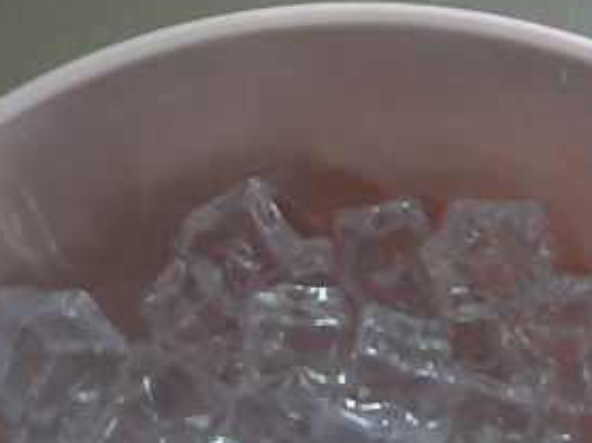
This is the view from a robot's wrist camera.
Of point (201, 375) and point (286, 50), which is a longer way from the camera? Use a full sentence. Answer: Depth comparison of point (201, 375) and point (286, 50): the farther is point (201, 375).
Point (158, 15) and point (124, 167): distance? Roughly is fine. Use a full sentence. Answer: The segment joining point (158, 15) and point (124, 167) has a length of 3 in.
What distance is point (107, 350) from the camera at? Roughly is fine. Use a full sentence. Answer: The estimated depth of point (107, 350) from the camera is 8 in.
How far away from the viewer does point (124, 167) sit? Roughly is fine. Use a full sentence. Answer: Measured from the camera, point (124, 167) is 7 in away.
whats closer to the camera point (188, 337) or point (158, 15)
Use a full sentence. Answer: Between point (188, 337) and point (158, 15), the one closer to the camera is point (188, 337).
